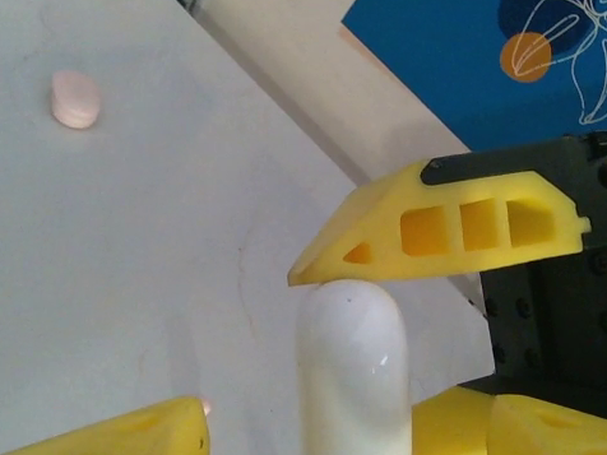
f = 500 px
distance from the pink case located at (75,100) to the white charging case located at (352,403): 18.5 in.
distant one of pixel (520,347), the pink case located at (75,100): The pink case located at (75,100).
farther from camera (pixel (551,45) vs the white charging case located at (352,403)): Pixel (551,45).
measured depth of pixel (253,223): 21.3 in.
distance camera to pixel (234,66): 28.9 in.
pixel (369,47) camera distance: 28.0 in.
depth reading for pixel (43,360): 13.6 in.
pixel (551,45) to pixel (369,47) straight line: 9.6 in.
